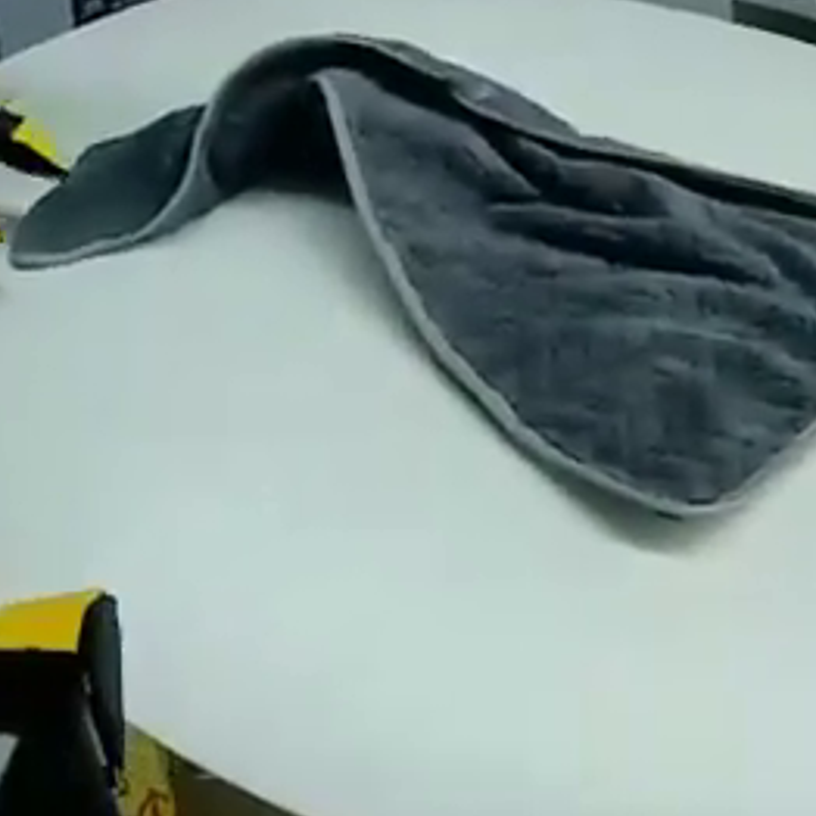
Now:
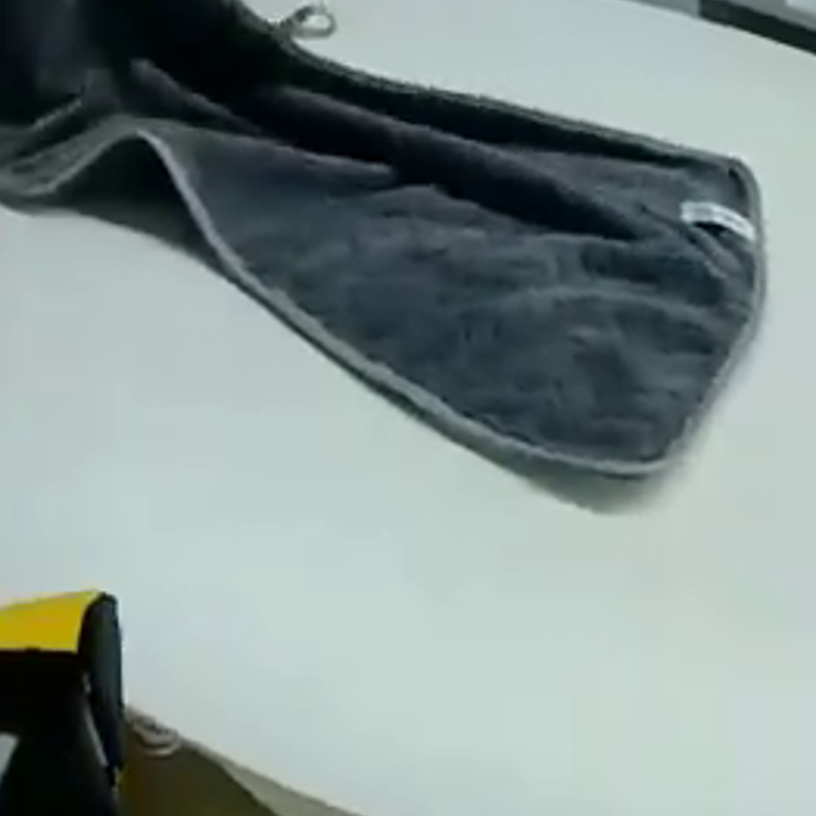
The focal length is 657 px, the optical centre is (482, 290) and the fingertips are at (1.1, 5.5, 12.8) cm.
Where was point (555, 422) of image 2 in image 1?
[614, 447]
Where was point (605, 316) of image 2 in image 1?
[702, 353]
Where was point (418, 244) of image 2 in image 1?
[532, 261]
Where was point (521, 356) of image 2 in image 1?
[600, 377]
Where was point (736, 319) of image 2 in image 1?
out of view
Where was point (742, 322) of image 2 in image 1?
out of view
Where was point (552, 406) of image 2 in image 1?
[616, 432]
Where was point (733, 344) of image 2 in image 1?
out of view
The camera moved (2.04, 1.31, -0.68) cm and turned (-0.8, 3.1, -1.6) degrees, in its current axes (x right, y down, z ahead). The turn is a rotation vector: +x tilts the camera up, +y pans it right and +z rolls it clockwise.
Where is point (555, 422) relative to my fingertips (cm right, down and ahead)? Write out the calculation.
Match in image 1: (614, 447)
Lens distortion: too large to triangulate
Depth by eye: about 25.3 cm
Right of the camera = (x - centre x) * depth / focal length = (555 - 482) * 25.3 / 657 = 2.8 cm
Down from the camera = (y - centre y) * depth / focal length = (422 - 290) * 25.3 / 657 = 5.1 cm
Offset = (right, down, depth) - fingertips = (2.8, 5.1, 25.3) - (1.1, 5.5, 12.8) = (1.7, -0.4, 12.5) cm
Between the fingers? no
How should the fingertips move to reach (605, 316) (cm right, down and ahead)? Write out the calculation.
Match in image 1: (702, 353)
Lens distortion: too large to triangulate
Depth by eye: about 30.5 cm
Right of the camera = (x - centre x) * depth / focal length = (605 - 482) * 30.5 / 657 = 5.7 cm
Down from the camera = (y - centre y) * depth / focal length = (316 - 290) * 30.5 / 657 = 1.2 cm
Offset = (right, down, depth) - fingertips = (5.7, 1.2, 30.5) - (1.1, 5.5, 12.8) = (4.6, -4.3, 17.7) cm
Between the fingers? no
